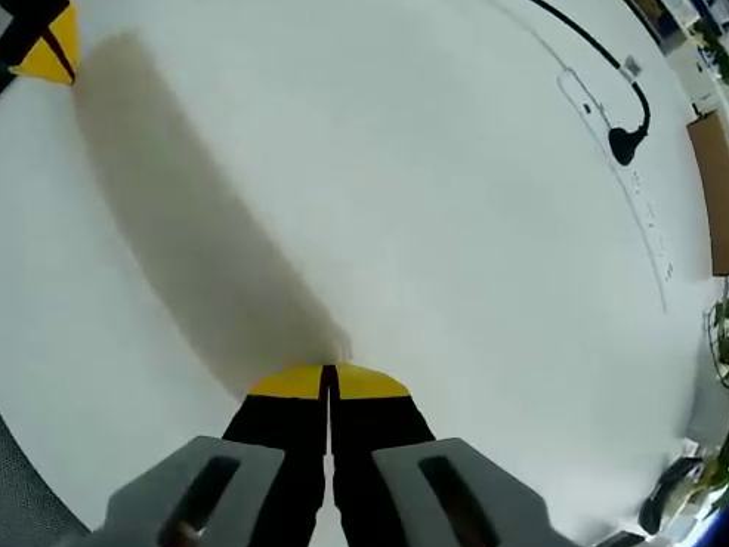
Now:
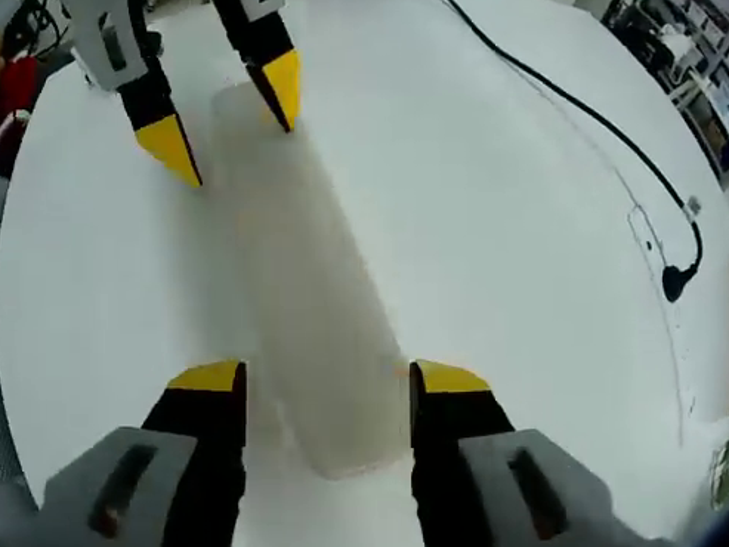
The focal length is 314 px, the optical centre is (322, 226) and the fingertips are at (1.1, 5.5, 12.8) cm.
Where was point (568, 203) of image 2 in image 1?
[489, 79]
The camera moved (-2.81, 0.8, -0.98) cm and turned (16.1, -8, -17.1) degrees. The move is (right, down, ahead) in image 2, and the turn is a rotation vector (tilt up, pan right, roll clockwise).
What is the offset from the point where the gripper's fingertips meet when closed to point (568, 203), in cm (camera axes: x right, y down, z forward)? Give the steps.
Same point in image 1: (489, 79)
Lens distortion: too large to triangulate
Estimated depth ≈ 19.1 cm
Right of the camera ≈ 19.4 cm
Down from the camera ≈ -1.8 cm
From the fingertips = (right, down, depth) − fingertips = (19.4, -1.8, 19.1) − (1.1, 5.5, 12.8) = (18.3, -7.3, 6.3) cm
Between the fingers? no
